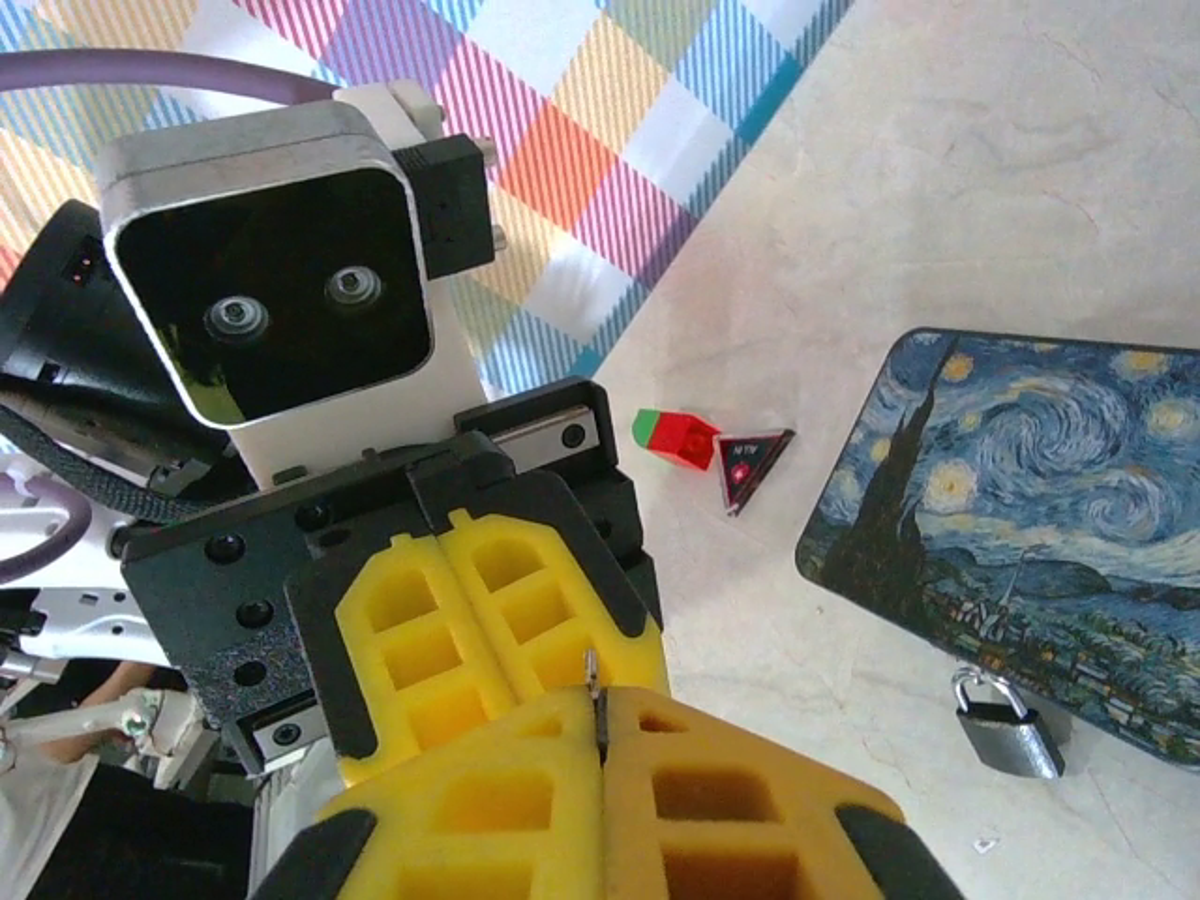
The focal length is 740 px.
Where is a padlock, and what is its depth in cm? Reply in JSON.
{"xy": [1009, 739], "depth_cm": 28.8}
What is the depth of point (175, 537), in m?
0.132
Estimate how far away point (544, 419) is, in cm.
16.9
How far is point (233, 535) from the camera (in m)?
0.133
